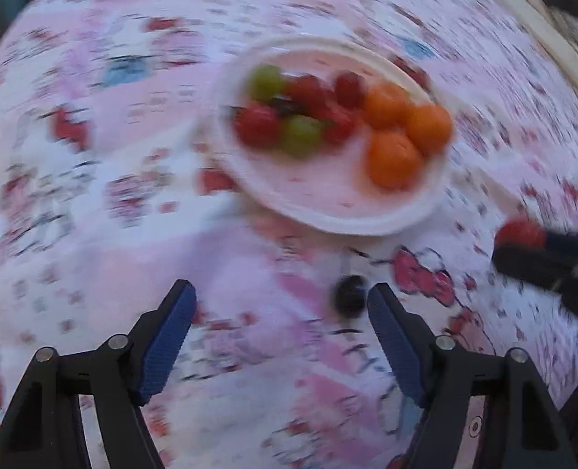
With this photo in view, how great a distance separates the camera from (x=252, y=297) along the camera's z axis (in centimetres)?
16.2

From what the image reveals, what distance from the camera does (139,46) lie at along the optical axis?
193 millimetres

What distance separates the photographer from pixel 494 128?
238 millimetres

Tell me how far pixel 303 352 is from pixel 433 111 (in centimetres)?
19.3

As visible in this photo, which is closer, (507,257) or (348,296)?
(507,257)

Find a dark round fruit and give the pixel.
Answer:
(350,295)

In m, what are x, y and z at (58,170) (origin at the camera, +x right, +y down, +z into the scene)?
(-0.176, -0.045, 0.156)

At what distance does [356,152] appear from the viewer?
21.4 cm

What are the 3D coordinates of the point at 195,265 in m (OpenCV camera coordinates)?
(-0.054, 0.019, 0.155)

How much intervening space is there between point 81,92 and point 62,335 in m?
0.194

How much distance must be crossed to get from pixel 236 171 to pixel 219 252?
0.163 ft

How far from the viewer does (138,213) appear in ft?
0.522

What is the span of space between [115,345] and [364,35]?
0.334 meters

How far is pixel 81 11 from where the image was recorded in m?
0.181

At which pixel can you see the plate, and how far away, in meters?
(325, 221), 0.165 meters

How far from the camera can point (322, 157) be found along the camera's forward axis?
20.7 centimetres

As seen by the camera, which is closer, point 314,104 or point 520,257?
point 520,257

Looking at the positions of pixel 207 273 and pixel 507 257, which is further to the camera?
pixel 207 273

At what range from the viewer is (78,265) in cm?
13.2

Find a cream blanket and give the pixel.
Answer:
[530, 11]
